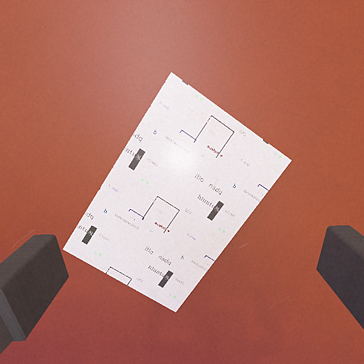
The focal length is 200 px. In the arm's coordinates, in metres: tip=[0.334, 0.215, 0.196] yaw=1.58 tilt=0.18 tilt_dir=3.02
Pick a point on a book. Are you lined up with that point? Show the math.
Book: at (175, 195)
Spot straight below the gripper: (186, 183)
Offset right in the image ~ -0.013 m
Offset up in the image ~ -0.015 m
Image right, in the arm's axes = (cos(yaw), sin(yaw)) = (cos(1.58), sin(1.58)) = (-0.009, 1.000)
Image up, in the arm's axes = (-sin(yaw), cos(yaw)) = (-1.000, -0.009)
Move = offset right * image right + offset up * image up = -0.013 * (-0.009, 1.000) + (-0.015) * (-1.000, -0.009) = (0.015, -0.013) m
Goal = tip + move = (0.334, 0.215) + (0.015, -0.013) = (0.349, 0.202) m
Length of the move = sqrt(0.015**2 + (-0.013)**2) = 0.01985 m
Lined up (within 0.02 m)? 0.01985 < 0.02, so yes
